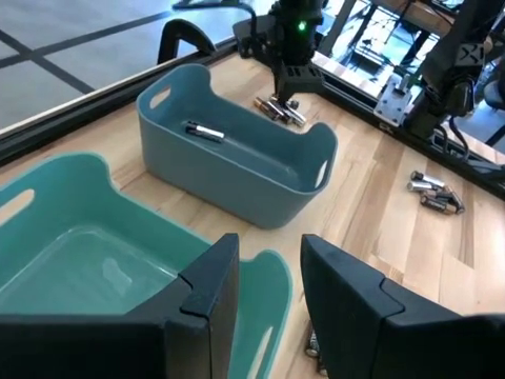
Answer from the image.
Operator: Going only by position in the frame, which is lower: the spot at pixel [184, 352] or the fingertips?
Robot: The spot at pixel [184, 352]
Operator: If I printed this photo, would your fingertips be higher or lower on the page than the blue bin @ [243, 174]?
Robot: Lower
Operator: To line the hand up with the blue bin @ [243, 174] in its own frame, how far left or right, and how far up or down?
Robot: Left by 0.008 metres, down by 0.035 metres
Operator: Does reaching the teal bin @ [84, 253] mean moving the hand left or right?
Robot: Left
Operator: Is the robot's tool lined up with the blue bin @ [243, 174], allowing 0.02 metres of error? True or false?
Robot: False
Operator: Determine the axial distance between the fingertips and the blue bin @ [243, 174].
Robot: Approximately 0.204 metres
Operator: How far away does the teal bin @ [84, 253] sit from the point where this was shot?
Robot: Approximately 0.292 metres
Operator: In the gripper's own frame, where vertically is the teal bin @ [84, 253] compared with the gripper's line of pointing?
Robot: Down by 0.093 metres
